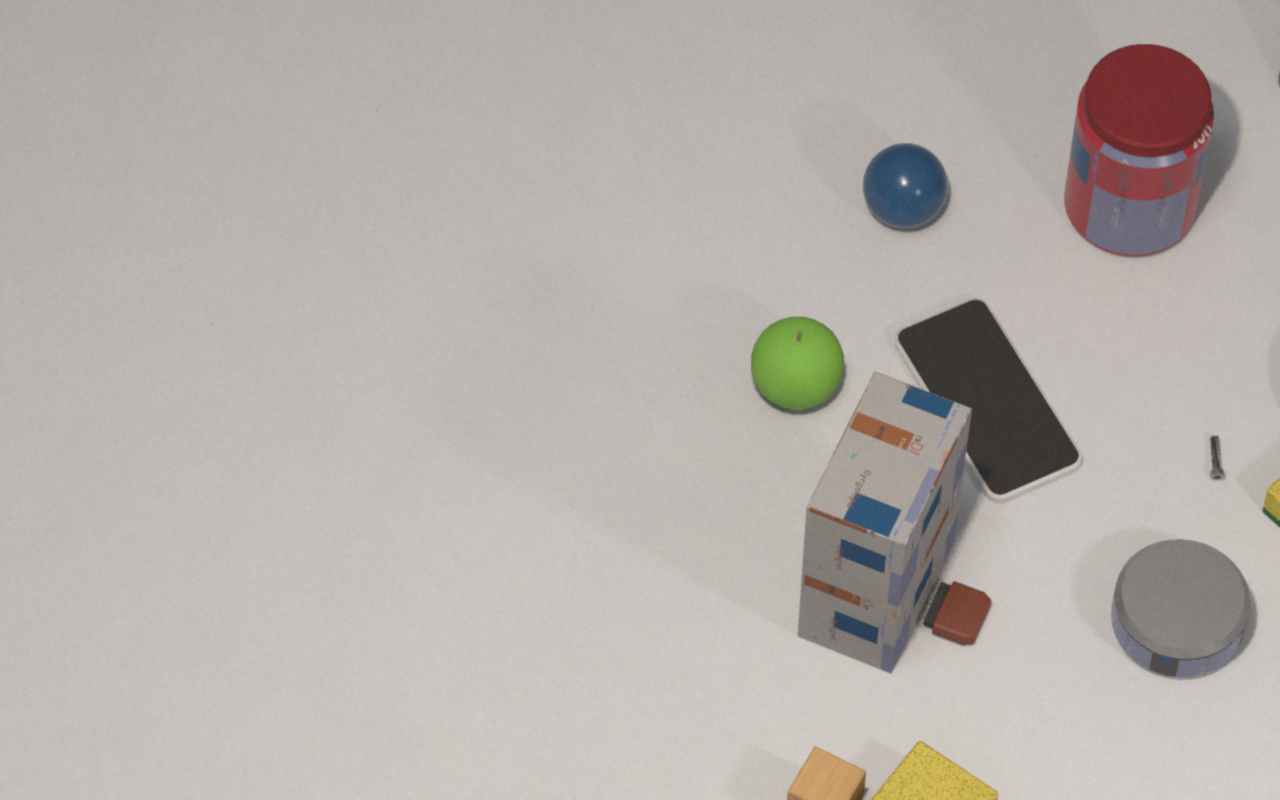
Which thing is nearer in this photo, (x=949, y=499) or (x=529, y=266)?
(x=949, y=499)

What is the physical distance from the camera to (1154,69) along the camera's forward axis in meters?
2.967

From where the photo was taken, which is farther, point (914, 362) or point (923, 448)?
point (914, 362)

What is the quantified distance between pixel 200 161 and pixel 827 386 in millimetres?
462

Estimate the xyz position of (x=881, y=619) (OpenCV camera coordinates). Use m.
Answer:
(0.149, 0.136, 2.833)

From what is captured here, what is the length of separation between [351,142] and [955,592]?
52.8 cm

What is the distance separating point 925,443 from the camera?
9.123 ft

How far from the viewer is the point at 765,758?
2857 millimetres

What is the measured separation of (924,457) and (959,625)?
16.1cm

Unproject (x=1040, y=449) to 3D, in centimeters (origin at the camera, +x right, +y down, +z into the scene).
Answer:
(25.9, 3.2, 296.2)

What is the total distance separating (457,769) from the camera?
285.2 centimetres

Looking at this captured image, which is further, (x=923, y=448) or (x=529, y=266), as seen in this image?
(x=529, y=266)

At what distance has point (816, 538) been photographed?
9.137ft

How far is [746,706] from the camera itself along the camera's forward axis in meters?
2.875

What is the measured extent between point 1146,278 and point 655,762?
48.4 cm

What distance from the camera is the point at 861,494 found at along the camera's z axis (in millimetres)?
2762

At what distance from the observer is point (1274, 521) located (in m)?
2.942
